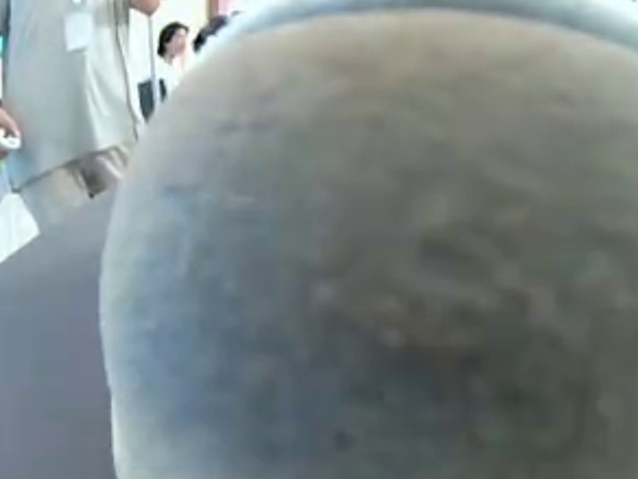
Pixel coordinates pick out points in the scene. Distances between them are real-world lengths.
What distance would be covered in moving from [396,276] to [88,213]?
1.713 ft

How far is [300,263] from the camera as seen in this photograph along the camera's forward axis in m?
0.04

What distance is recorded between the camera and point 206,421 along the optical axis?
0.04m

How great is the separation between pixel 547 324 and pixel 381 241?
0.01 meters

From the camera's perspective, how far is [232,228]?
0.04 m

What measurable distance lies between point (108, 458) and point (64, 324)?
13.0 centimetres

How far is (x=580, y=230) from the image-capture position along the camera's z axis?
0.108 ft

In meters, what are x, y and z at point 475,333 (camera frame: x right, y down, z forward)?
(0.012, 0.007, 0.034)

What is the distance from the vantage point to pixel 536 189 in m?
0.03

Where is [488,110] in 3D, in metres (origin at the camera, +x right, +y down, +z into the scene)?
(0.014, -0.011, 0.036)

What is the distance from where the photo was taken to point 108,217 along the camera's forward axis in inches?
17.53

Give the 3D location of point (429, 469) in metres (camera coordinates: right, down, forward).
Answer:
(0.008, 0.019, 0.034)

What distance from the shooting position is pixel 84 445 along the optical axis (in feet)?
0.51

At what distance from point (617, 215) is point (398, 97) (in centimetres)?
2.1

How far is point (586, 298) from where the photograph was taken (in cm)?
3.2

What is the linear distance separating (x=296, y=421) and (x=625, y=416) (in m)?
0.03

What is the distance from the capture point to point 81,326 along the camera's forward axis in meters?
0.24
